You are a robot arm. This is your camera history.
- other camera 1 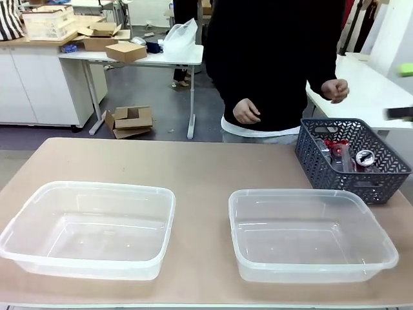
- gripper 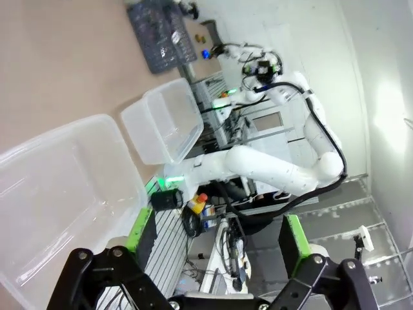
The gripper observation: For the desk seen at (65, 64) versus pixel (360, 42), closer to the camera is the desk seen at (65, 64).
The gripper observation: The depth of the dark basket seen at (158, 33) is 0.702 metres.
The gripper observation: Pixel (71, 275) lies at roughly 0.076 metres from the camera.
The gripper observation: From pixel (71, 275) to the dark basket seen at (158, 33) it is 0.790 metres.
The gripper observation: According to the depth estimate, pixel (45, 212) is 0.334 metres from the camera.
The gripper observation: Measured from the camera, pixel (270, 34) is 2.520 metres away.
